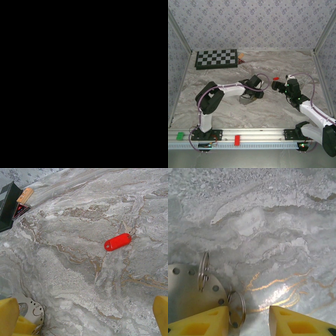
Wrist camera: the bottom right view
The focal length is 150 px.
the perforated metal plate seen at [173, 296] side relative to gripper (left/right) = Left.
